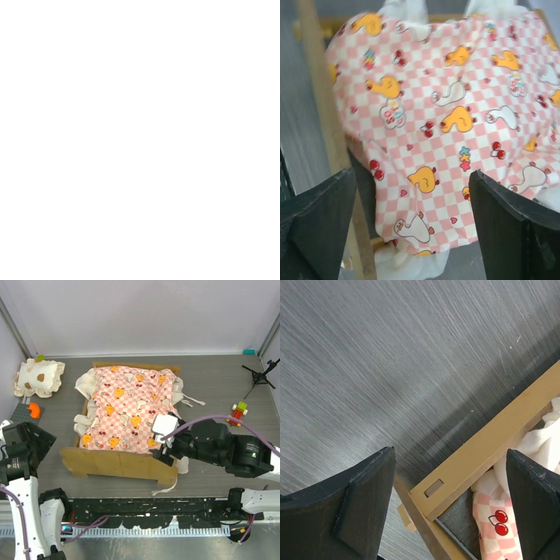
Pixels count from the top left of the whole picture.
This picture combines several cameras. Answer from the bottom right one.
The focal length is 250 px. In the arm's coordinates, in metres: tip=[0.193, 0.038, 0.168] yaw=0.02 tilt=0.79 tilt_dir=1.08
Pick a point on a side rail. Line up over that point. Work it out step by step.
Side rail: pixel (499, 437)
Where the gripper would land: (389, 412)
Error right in the image ≈ 0.089 m
Error up in the image ≈ -0.020 m
Image right, in the arm's axes = (cos(yaw), sin(yaw)) = (cos(0.02), sin(0.02)) = (1.000, 0.020)
Image up, in the arm's axes = (-sin(yaw), cos(yaw)) = (-0.020, 1.000)
Move = error right × image right + error up × image up = 0.089 × (1.000, 0.020) + (-0.020) × (-0.020, 1.000) = (0.089, -0.018) m
New position = tip + move = (0.193, 0.038) + (0.089, -0.018) = (0.282, 0.020) m
Length of the move = √(0.089² + (-0.018)²) = 0.091 m
Lined up to begin with (within 0.02 m)? 0.091 ≥ 0.02, so no
